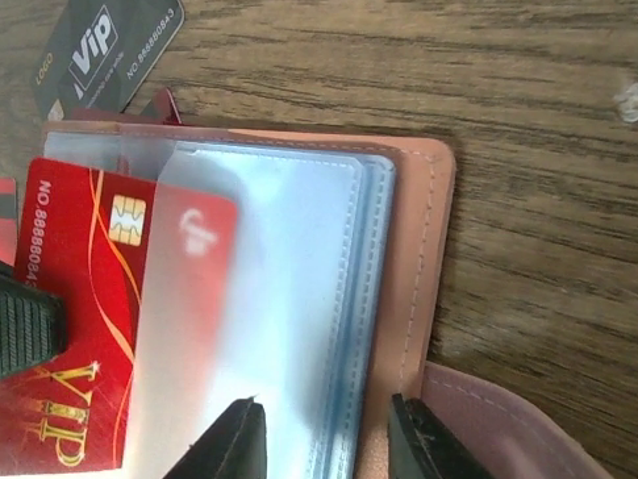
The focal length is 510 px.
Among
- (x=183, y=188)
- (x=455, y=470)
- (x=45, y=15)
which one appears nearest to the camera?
(x=455, y=470)

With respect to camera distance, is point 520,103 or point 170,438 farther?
point 170,438

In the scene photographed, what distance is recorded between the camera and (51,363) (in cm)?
12.7

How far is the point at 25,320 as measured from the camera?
4.72 inches

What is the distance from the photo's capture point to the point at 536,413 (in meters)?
0.09

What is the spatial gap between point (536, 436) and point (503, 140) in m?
0.05

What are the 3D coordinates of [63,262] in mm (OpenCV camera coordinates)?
(-62, 6, 125)

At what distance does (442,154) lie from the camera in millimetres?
92

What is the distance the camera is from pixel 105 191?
0.12 m

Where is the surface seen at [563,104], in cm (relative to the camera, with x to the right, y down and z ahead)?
(3.9, -2.1, 8.1)

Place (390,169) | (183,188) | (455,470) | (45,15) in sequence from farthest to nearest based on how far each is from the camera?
(45,15), (183,188), (390,169), (455,470)

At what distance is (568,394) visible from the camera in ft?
0.27

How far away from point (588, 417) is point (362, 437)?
0.04 metres

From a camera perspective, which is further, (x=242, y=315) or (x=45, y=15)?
(x=45, y=15)

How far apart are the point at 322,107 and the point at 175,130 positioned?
0.144 feet

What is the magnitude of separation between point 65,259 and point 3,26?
0.496 ft

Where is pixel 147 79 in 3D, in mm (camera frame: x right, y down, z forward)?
(-51, -47, 152)

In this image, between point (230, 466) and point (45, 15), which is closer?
point (230, 466)

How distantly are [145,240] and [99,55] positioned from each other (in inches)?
3.17

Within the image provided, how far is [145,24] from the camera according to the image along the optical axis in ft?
0.50

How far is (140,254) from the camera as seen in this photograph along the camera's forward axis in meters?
0.12

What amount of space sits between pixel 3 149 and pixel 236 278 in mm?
169

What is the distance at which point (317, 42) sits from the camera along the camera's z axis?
0.11 m
